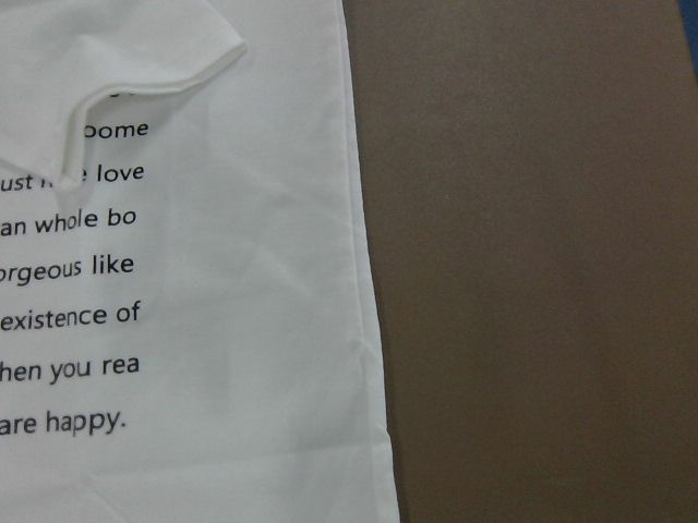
- So how far away from us is pixel (279,232) in this picture? In cm, please. No need to be exact. Just the number.
= 23
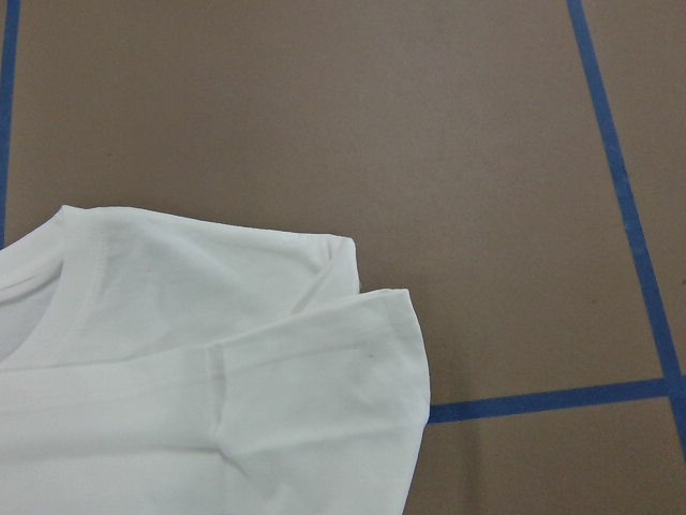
- So how far away from us is pixel (273,410) in this picture? In cm, please. No need to be exact. Just the number.
= 28
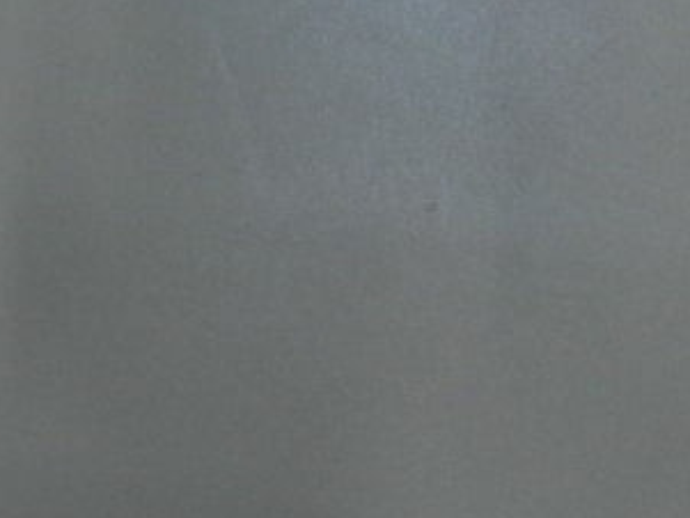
- So how far away from us is pixel (145,340) in this picture? In cm, please. No need to be exact. Just the number.
= 29
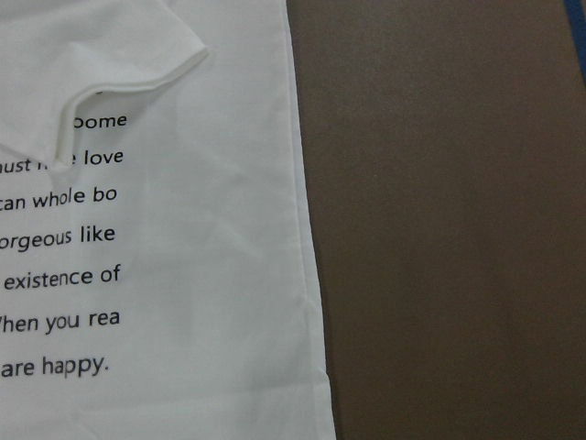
- So how far away from us is pixel (527,274) in this picture? In cm, please. No need to be exact. Just the number.
= 21
